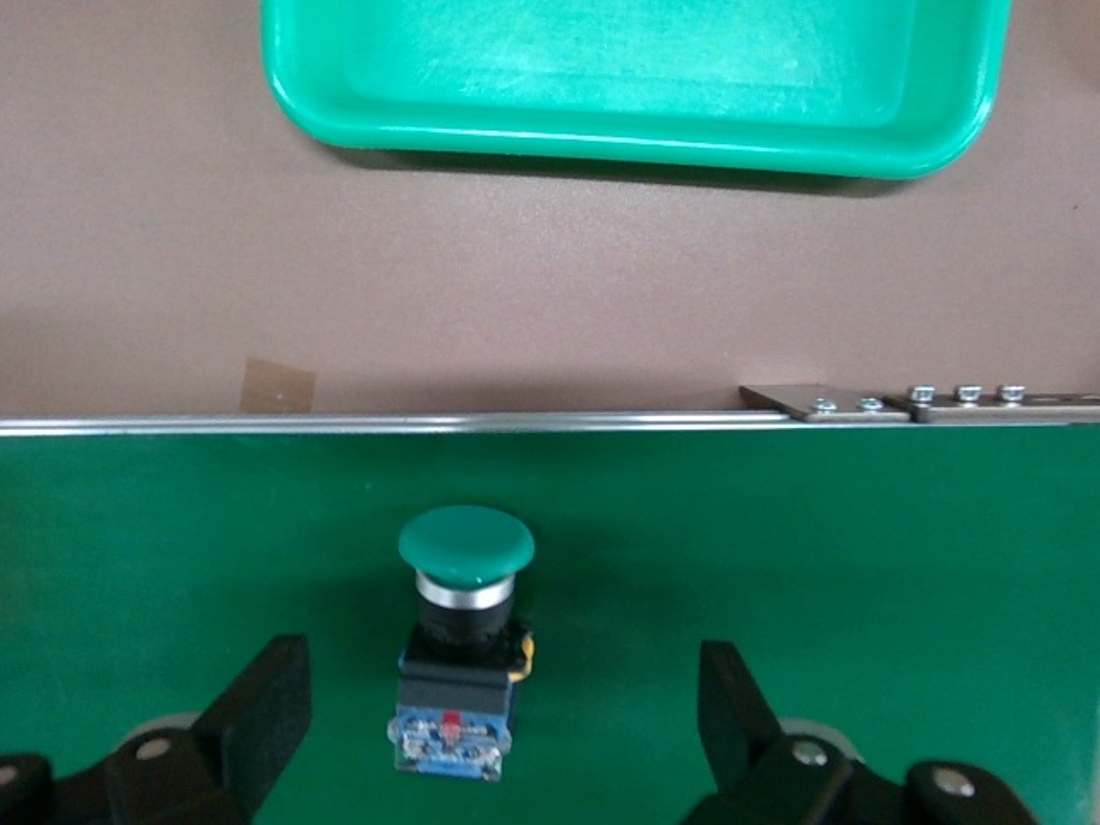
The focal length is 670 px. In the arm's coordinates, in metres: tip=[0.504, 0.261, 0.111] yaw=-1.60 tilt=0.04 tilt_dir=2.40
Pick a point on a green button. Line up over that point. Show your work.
Green button: at (464, 545)
Spot straight below the gripper: (520, 595)
Offset right in the picture ≈ -0.016 m
Offset up in the picture ≈ 0.018 m
Picture right, in the arm's axes = (cos(yaw), sin(yaw)) = (cos(-1.60), sin(-1.60)) = (-0.029, -1.000)
Picture up, in the arm's axes = (-sin(yaw), cos(yaw)) = (1.000, -0.029)
Move = offset right × picture right + offset up × picture up = -0.016 × (-0.029, -1.000) + 0.018 × (1.000, -0.029) = (0.018, 0.015) m
New position = tip + move = (0.504, 0.261) + (0.018, 0.015) = (0.522, 0.276) m
Distance to move = √(0.018² + 0.015²) = 0.023 m
Already lined up (within 0.02 m)? 0.023 ≥ 0.02, so no
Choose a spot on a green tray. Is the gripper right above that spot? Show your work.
Green tray: at (834, 86)
Spot straight below the gripper: (520, 595)
Offset right in the picture ≈ 0.116 m
Offset up in the picture ≈ 0.166 m
Picture right, in the arm's axes = (cos(yaw), sin(yaw)) = (cos(-1.60), sin(-1.60)) = (-0.029, -1.000)
Picture up, in the arm's axes = (-sin(yaw), cos(yaw)) = (1.000, -0.029)
Move = offset right × picture right + offset up × picture up = 0.116 × (-0.029, -1.000) + 0.166 × (1.000, -0.029) = (0.163, -0.121) m
New position = tip + move = (0.504, 0.261) + (0.163, -0.121) = (0.667, 0.140) m
Distance to move = √(0.163² + (-0.121)²) = 0.203 m
Lined up (within 0.02 m)? 0.203 ≥ 0.02, so no
